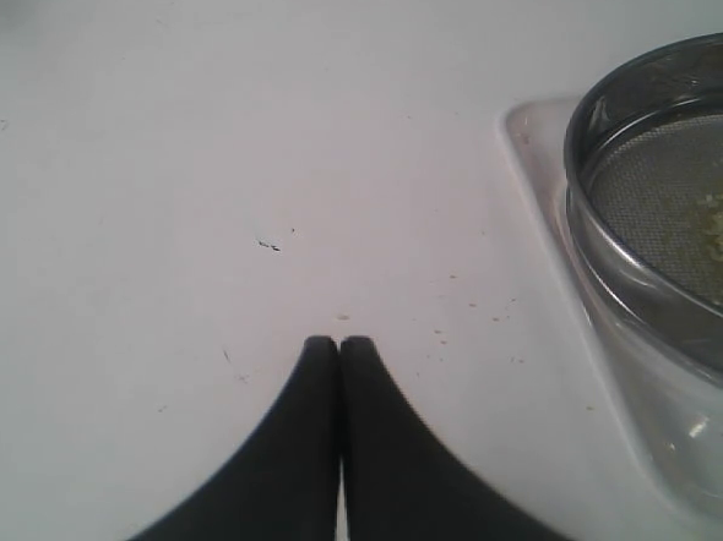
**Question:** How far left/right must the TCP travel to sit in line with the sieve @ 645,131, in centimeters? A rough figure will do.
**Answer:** 17 cm to the right to line up with the sieve @ 645,131.

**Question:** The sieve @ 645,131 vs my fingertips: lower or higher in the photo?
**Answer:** The sieve @ 645,131 is higher in the photo.

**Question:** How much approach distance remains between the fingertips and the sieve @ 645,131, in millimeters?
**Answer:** About 230 mm.

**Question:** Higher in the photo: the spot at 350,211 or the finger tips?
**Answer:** The spot at 350,211 is higher in the photo.

